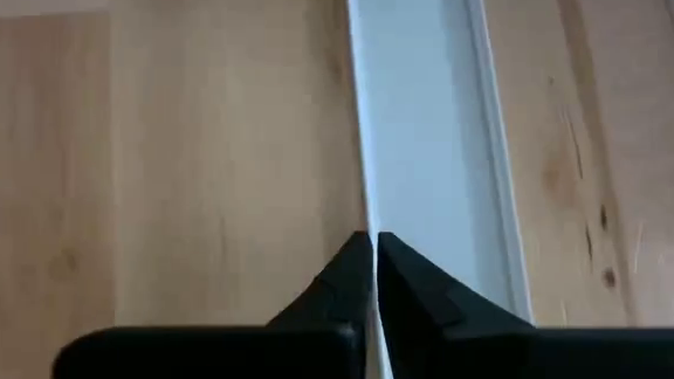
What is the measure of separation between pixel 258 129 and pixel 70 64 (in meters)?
0.076

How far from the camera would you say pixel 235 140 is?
14.0 centimetres

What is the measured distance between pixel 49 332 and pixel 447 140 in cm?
15.4

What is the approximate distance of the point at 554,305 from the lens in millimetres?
133

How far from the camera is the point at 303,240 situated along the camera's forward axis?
13.5 centimetres

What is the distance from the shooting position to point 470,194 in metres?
0.138

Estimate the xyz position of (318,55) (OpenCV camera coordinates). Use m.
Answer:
(-0.007, -0.051, 0.145)

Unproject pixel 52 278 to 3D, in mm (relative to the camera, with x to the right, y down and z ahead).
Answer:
(-99, 31, 131)

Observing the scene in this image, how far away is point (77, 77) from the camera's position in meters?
0.142

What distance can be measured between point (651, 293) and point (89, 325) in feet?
0.649

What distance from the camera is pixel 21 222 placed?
0.439 ft

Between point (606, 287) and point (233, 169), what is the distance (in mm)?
141

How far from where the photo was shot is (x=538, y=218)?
0.138m

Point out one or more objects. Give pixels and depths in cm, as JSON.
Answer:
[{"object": "long flat white plastic strip", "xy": [426, 137], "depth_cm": 14.1}]

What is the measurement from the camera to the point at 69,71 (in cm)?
14.2
